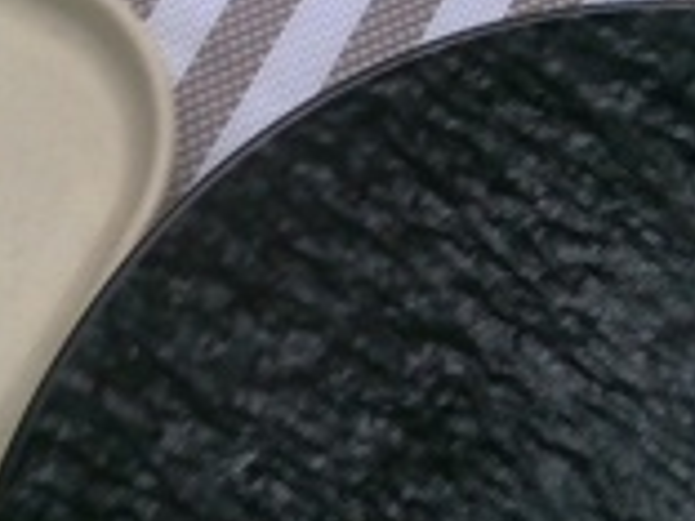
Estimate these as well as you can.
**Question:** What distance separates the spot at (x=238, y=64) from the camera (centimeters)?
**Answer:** about 17.0 cm

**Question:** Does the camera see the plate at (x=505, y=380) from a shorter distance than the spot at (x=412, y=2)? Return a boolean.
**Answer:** true

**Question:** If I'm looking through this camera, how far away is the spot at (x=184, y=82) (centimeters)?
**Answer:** about 16.8 cm

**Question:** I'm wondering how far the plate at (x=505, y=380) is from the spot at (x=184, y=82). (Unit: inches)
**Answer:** about 2.9 in

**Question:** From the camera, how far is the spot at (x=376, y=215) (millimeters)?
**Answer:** about 145 mm

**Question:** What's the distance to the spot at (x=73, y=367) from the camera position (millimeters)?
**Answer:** about 133 mm

